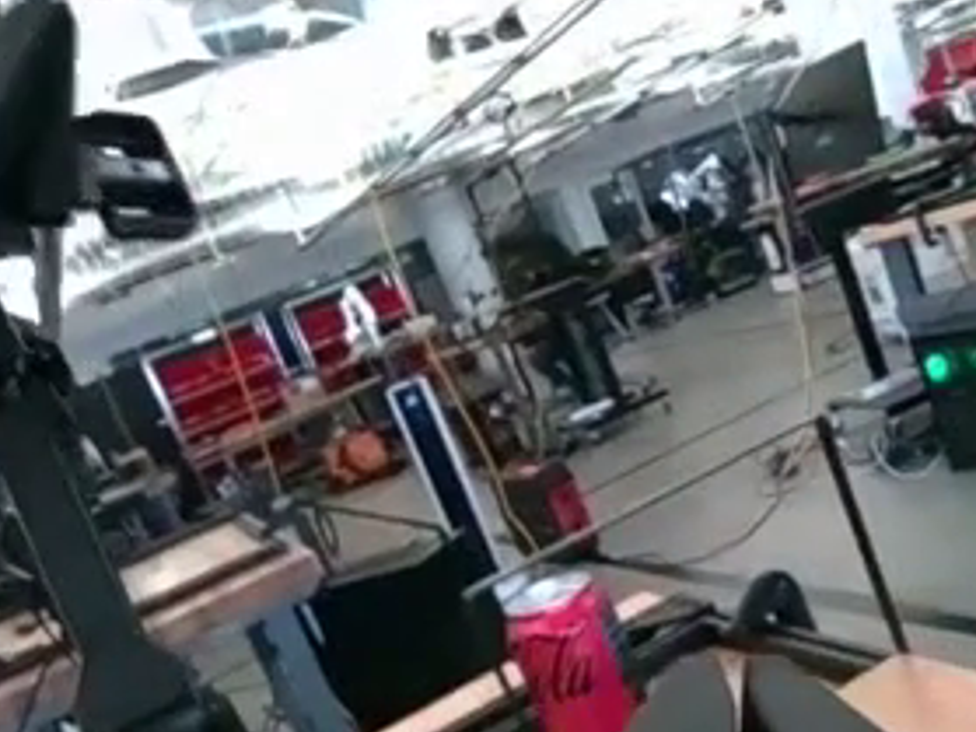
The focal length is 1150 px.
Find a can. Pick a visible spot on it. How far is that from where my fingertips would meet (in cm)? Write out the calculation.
Where the fingertips would meet: at (732, 718), depth ≈ 10.9 cm
Can: at (564, 628), depth ≈ 63.7 cm
Ahead = object depth - fingertip depth = 63.7 - 10.9 = 52.8 cm
Right of the fingertips ≈ -4.2 cm
Down from the fingertips ≈ 4.0 cm
Straight-line distance = √(ahead² + right² + down²) = √(52.8² + (-4.2)² + 4.0²) = 53.1 cm
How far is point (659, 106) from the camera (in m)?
5.086
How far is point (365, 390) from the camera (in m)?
4.645
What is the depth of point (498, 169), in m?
5.038
